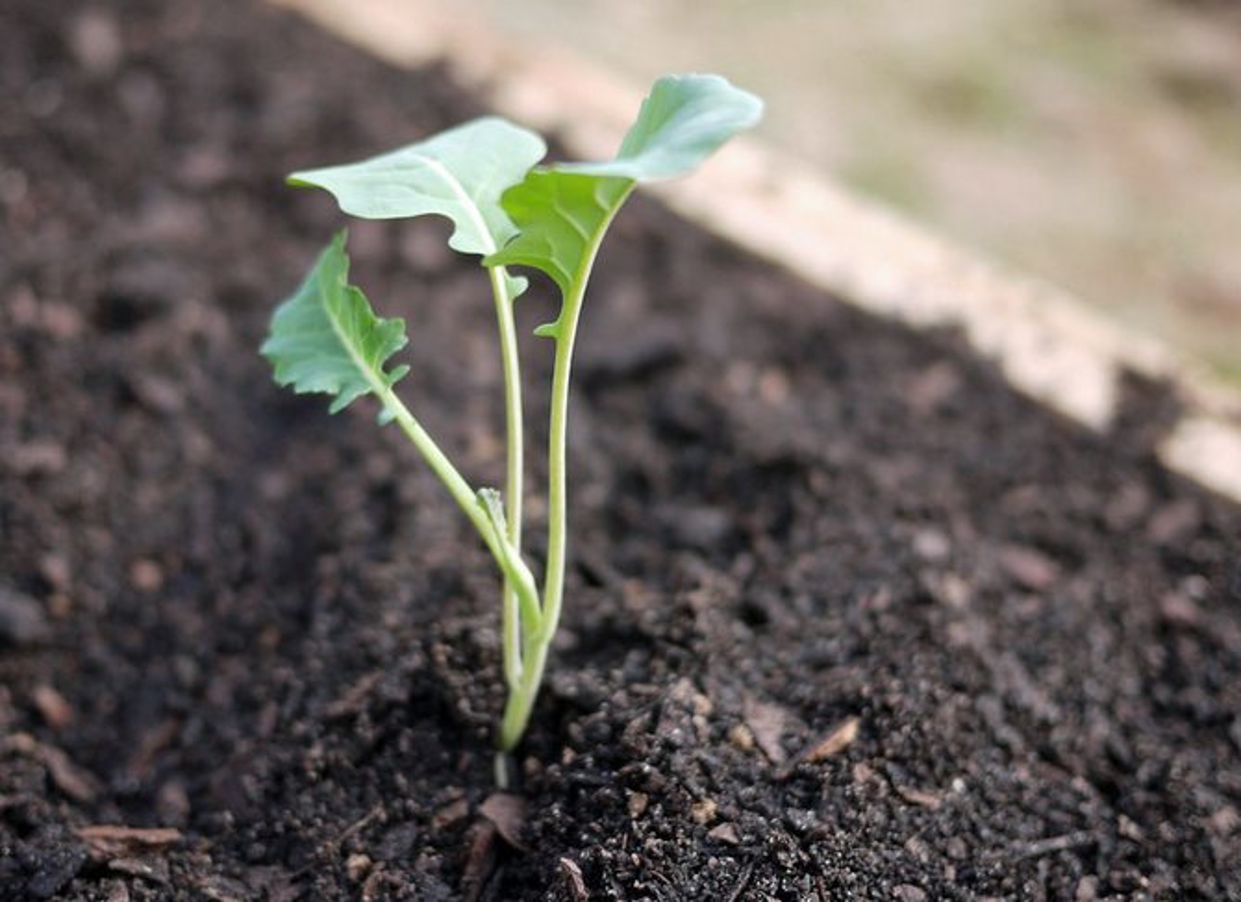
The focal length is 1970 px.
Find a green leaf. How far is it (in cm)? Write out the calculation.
Position in the image: (602, 187)
Endpoints: (491, 265), (736, 87)
Size in pixels = sqrt((736 - 491)**2 + (265 - 87)**2) = 303 px
Real size ~ 4.6 cm
Distance from the camera = focal length * real size / size in pixels = 1970 * 4.6 / 303 = 29.9 cm
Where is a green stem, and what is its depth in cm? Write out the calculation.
Position in the image: (556, 502)
Endpoints: (512, 747), (628, 191)
Size in pixels = sqrt((628 - 512)**2 + (747 - 191)**2) = 568 px
Real size ~ 9.6 cm
Distance from the camera = focal length * real size / size in pixels = 1970 * 9.6 / 568 = 33.3 cm
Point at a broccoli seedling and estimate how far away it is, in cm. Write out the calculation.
Position in the image: (501, 238)
Endpoints: (501, 776), (539, 137)
Size in pixels = sqrt((539 - 501)**2 + (776 - 137)**2) = 640 px
Real size ~ 10.7 cm
Distance from the camera = focal length * real size / size in pixels = 1970 * 10.7 / 640 = 32.9 cm
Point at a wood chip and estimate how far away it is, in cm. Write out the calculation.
Position in the image: (125, 839)
Endpoints: (78, 838), (182, 838)
Size in pixels = 182 - 78 = 104 px
Real size ~ 1.9 cm
Distance from the camera = focal length * real size / size in pixels = 1970 * 1.9 / 104 = 36.0 cm
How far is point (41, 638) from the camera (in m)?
0.411
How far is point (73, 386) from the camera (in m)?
0.463
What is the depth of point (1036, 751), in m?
0.375
